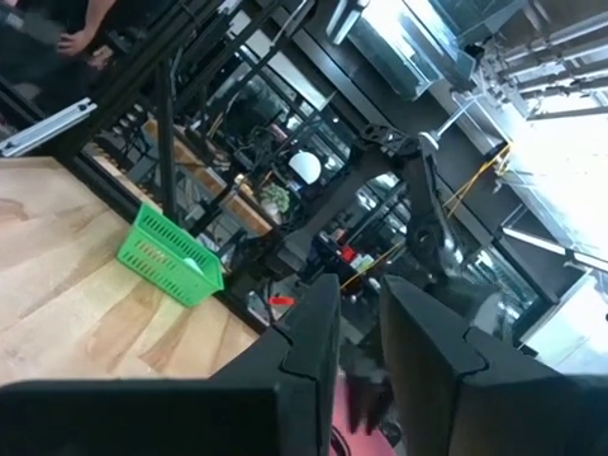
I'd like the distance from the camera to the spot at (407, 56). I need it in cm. It's about 403.4 centimetres away.
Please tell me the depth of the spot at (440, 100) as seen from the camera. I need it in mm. Its depth is about 4526 millimetres.
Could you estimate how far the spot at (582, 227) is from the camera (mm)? Approximately 3944 millimetres.
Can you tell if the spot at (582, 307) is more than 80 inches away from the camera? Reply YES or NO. YES
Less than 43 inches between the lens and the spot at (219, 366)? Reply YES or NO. YES
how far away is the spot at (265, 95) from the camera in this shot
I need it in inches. It's about 163.1 inches away.
